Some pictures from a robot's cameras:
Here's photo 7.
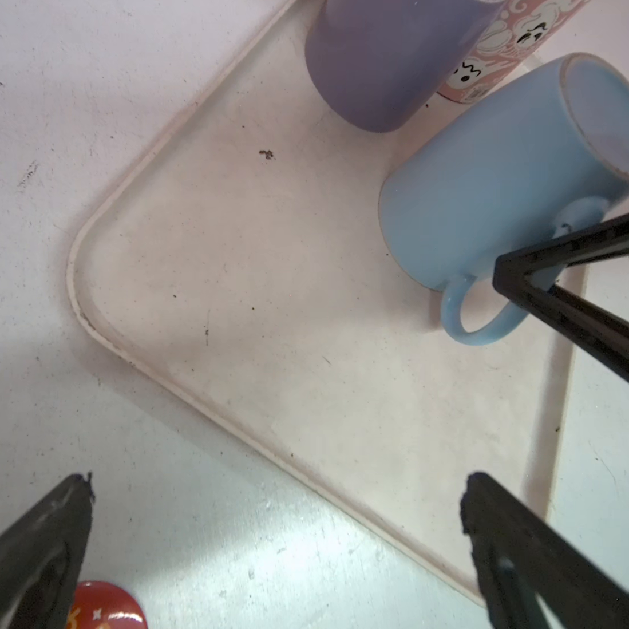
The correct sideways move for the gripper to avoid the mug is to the left.
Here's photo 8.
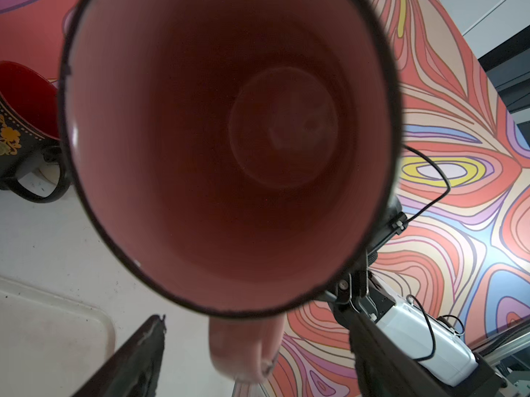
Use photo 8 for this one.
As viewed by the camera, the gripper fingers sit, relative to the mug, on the right.
